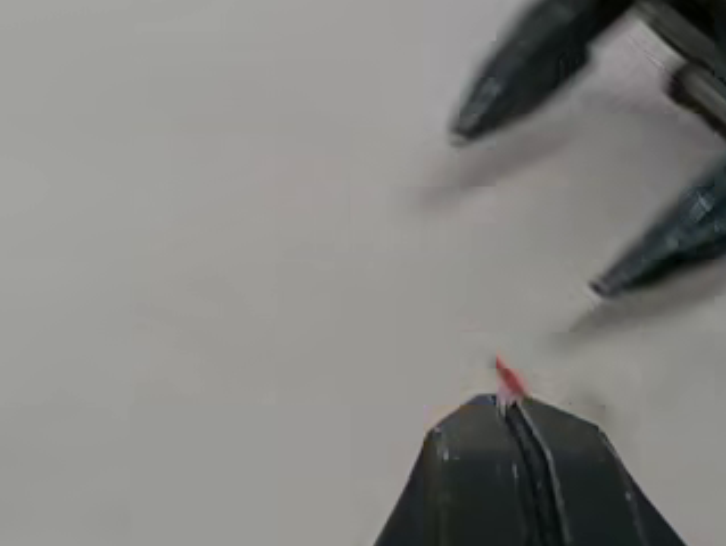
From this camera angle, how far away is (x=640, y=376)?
0.708 ft

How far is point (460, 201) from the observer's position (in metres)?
0.255

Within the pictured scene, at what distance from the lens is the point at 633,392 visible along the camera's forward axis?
0.212 m

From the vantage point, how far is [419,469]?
2.96 inches

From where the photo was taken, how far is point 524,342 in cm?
22.1

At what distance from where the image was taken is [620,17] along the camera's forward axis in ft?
0.822

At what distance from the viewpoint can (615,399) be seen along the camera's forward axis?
21.0 cm

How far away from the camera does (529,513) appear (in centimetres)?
6.7

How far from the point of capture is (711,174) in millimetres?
209
